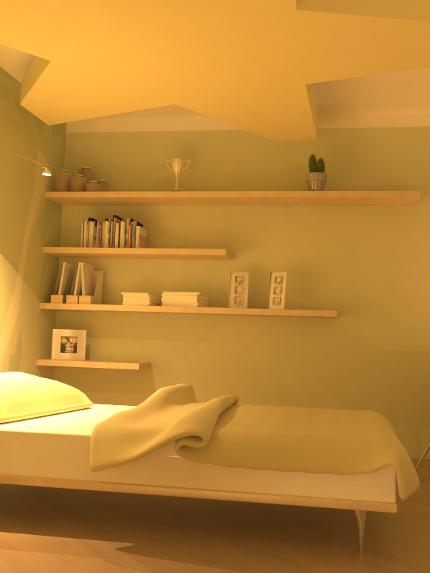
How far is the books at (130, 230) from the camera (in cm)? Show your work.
Endpoints: (131, 218), (128, 247)
Actual size ≈ 21.3 cm
Size in the image = sqrt((131 - 128)^2 + (247 - 218)^2) = 29 px
Focal length ≈ 660 px
Distance from the camera = focal length * actual size / size in the image = 660 * 21.3 / 29 = 484.8 cm
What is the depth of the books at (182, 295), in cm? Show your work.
Endpoints: (161, 294), (206, 295)
Actual size ≈ 31.9 cm
Size in the image = sqrt((206 - 161)^2 + (295 - 294)^2) = 45 px
Distance from the camera = focal length * actual size / size in the image = 660 * 31.9 / 45 = 467.9 cm
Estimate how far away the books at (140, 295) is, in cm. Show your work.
Endpoints: (121, 294), (155, 295)
Actual size ≈ 24.3 cm
Size in the image = sqrt((155 - 121)^2 + (295 - 294)^2) = 34 px
Distance from the camera = focal length * actual size / size in the image = 660 * 24.3 / 34 = 471.7 cm
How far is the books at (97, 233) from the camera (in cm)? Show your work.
Endpoints: (97, 220), (96, 247)
Actual size ≈ 19.7 cm
Size in the image = sqrt((97 - 96)^2 + (247 - 220)^2) = 27 px
Distance from the camera = focal length * actual size / size in the image = 660 * 19.7 / 27 = 481.6 cm
